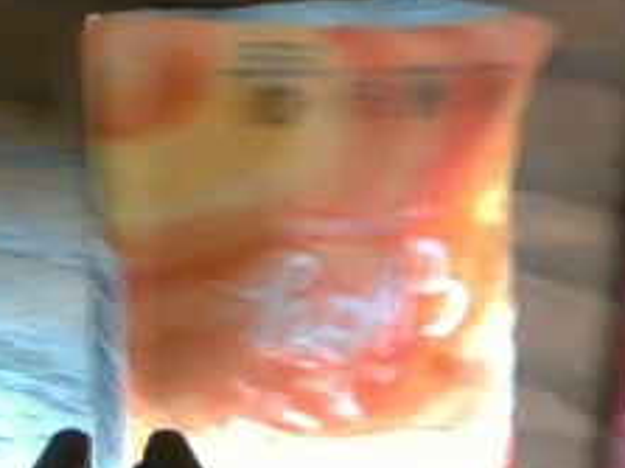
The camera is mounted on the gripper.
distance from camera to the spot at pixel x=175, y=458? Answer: approximately 0.086 m
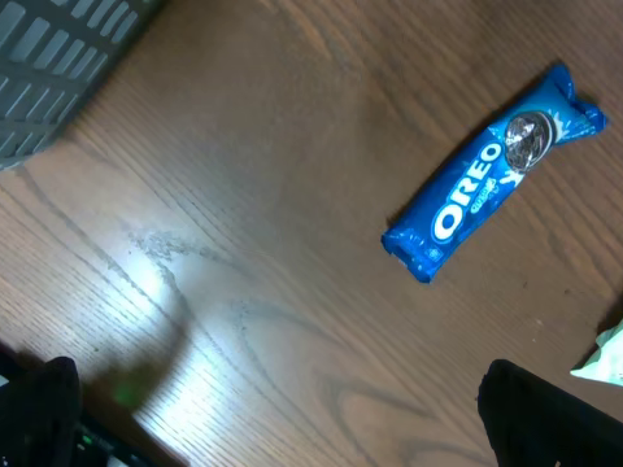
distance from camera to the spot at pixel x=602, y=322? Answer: approximately 0.402 m
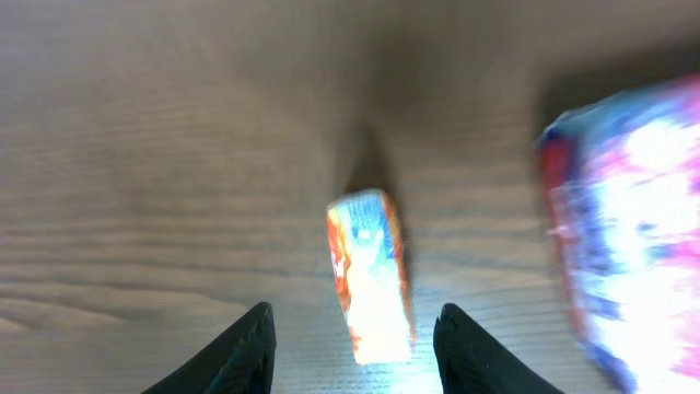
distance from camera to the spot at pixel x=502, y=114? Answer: approximately 0.193 m
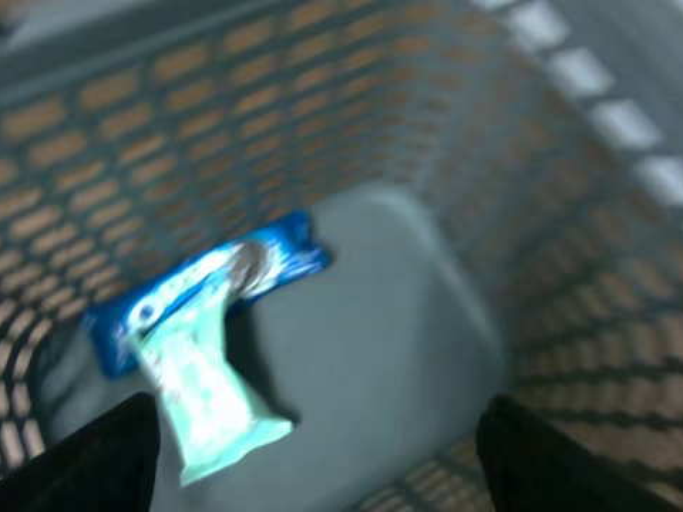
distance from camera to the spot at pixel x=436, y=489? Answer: approximately 0.324 m
